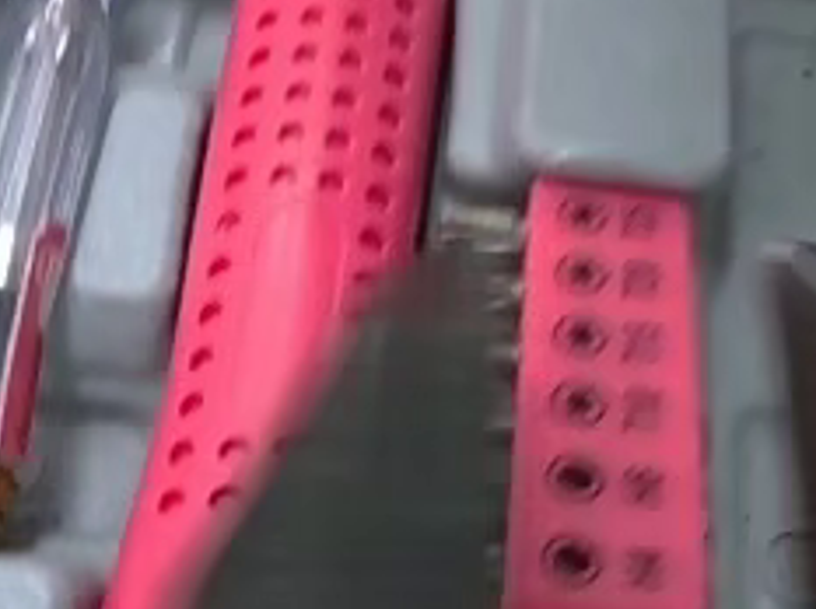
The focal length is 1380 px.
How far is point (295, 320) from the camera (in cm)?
11.9
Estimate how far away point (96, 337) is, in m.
0.126
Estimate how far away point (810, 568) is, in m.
0.090
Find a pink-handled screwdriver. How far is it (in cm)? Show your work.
Position in the image: (323, 124)
Endpoints: (225, 64), (434, 111)
Size in the image = √((434 - 225)² + (111 - 64)²) = 214 px
Real size ≈ 2.1 cm
Depth = focal length · real size / size in the image = 1380 · 2.1 / 214 = 13.5 cm
